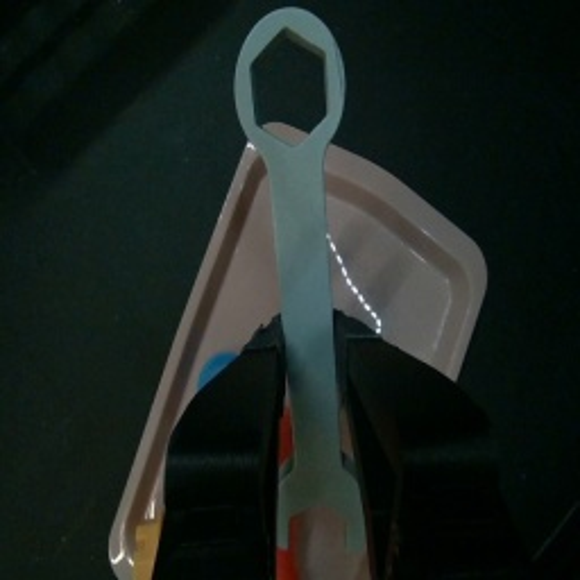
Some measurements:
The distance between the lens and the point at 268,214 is 22.1cm.
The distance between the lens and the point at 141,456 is 21.3cm.
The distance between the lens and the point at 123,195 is 22.5cm.
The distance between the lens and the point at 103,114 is 22.8cm.
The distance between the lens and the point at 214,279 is 21.8cm.
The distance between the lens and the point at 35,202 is 22.8cm.
